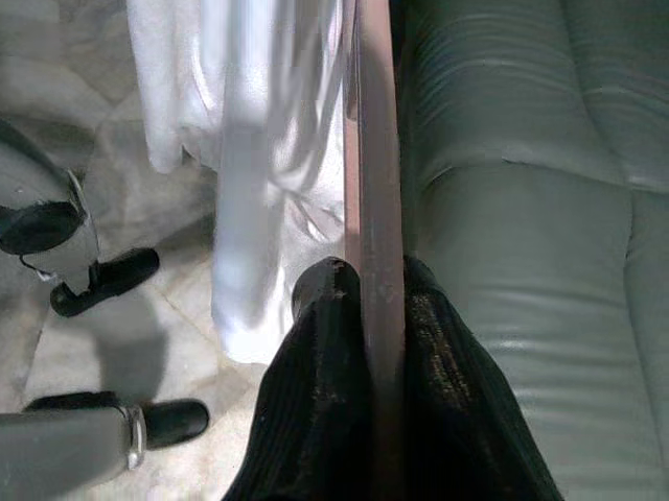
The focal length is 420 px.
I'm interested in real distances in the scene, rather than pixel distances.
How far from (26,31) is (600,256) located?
3.827 feet

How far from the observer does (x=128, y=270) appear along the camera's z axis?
72.5 cm

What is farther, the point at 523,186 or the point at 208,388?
the point at 208,388

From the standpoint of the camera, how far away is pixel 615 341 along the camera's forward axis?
0.448 meters

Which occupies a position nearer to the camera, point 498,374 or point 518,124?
point 498,374

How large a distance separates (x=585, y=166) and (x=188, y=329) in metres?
0.649

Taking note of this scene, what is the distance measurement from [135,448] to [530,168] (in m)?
0.532

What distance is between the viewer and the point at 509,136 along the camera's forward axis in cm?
51.3

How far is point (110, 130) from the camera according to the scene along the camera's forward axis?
850 mm

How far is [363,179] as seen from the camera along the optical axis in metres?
0.077

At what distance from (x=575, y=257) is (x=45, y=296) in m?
0.832

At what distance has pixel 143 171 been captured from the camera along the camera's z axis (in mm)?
822

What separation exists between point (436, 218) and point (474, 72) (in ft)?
0.688

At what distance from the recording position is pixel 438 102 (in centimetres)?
56.1

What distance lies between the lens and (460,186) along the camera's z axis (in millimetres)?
501

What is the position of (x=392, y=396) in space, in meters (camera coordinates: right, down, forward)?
(0.009, 0.023, 0.065)

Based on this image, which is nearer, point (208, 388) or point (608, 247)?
point (608, 247)

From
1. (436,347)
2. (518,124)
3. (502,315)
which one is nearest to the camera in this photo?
(436,347)

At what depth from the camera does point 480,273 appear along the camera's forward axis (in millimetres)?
449

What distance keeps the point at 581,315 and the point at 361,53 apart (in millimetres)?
459

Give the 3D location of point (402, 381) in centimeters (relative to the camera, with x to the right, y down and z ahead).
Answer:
(1.0, 2.1, 6.5)

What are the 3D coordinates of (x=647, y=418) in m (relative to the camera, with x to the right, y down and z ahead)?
(0.315, 0.176, 0.426)

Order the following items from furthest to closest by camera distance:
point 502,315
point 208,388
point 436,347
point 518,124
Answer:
point 208,388, point 518,124, point 502,315, point 436,347
